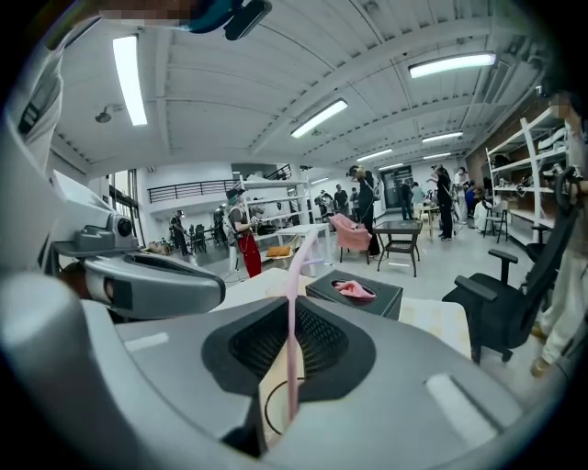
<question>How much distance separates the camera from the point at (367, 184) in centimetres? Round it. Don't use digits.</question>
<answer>two hundred eighteen centimetres</answer>
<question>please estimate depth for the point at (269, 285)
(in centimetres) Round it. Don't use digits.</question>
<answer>sixty centimetres</answer>
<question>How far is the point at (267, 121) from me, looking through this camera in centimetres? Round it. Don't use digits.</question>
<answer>two hundred thirty-three centimetres</answer>
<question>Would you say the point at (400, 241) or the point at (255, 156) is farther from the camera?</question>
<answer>the point at (255, 156)</answer>
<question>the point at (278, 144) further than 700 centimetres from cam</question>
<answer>no</answer>
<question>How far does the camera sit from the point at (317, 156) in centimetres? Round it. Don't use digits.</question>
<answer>four hundred sixty-five centimetres</answer>
